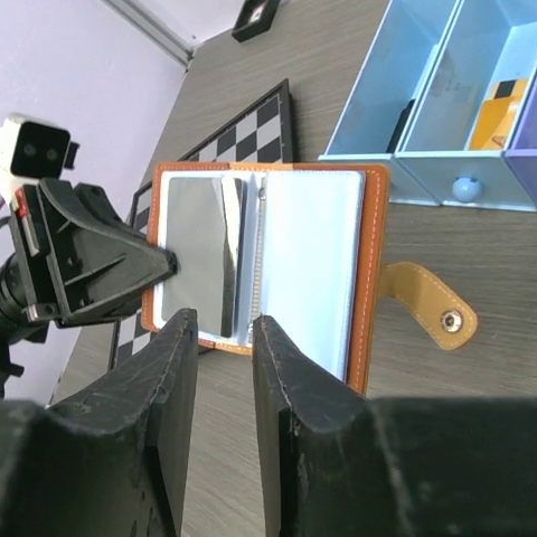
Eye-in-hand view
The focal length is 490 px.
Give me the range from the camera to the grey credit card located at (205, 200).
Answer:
10.4 inches
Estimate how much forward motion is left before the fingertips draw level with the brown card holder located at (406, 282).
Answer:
2.2 inches
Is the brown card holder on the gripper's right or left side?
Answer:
right
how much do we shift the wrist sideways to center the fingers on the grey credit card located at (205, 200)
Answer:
0.5 inches left
